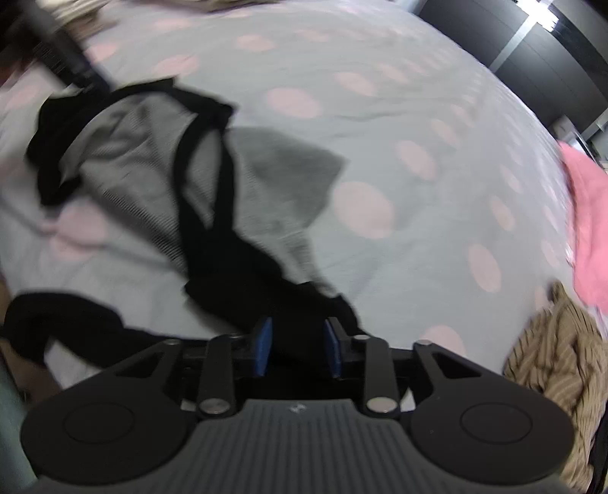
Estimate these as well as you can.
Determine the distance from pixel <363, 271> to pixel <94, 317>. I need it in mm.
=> 228 mm
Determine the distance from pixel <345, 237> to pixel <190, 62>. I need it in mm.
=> 333 mm
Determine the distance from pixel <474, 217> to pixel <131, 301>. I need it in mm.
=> 428 mm
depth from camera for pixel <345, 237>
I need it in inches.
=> 10.6 in
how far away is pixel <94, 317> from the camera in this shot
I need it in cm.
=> 15.6 cm
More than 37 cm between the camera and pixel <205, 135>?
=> no
